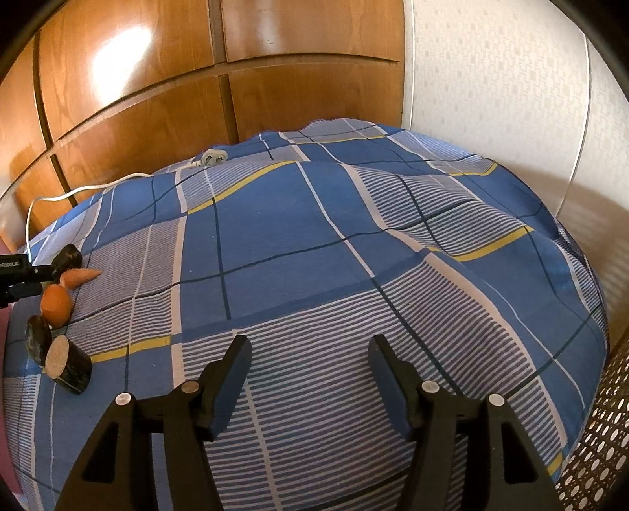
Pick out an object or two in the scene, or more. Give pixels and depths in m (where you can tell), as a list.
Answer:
- perforated basket [606, 432]
- dark fruit [68, 254]
- bedspread [354, 256]: 0.174 m

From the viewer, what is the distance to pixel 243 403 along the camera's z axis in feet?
0.341

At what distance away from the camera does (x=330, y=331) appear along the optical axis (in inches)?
5.21

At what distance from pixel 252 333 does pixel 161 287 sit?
89 mm

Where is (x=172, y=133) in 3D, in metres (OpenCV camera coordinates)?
(-0.253, -0.260, 0.338)

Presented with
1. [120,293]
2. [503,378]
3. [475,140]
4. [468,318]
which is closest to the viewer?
[503,378]

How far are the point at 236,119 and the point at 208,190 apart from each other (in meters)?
0.241

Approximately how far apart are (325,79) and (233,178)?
0.331 metres

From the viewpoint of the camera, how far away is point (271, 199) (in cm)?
21.9

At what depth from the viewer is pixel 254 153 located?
1.115 feet

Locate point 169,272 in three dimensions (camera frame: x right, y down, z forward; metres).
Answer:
(-0.112, -0.002, 0.172)

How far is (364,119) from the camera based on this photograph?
45.0cm

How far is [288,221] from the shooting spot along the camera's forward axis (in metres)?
0.207

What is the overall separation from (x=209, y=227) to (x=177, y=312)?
0.310 feet

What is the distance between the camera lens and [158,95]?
275 millimetres

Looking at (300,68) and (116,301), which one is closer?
(116,301)

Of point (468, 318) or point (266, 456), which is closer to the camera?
point (266, 456)

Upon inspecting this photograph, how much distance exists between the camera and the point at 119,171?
33.3cm
